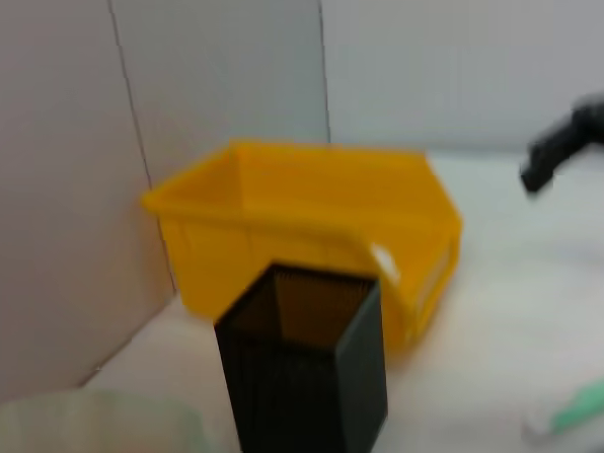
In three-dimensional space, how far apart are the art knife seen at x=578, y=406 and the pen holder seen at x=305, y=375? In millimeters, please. 182 mm
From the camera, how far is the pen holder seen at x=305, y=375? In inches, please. 12.6 in
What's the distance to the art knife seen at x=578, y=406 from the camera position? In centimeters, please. 38.5 cm
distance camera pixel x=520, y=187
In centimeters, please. 70.3 cm
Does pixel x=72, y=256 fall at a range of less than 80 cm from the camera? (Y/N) Y
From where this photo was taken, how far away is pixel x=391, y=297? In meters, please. 0.406 m
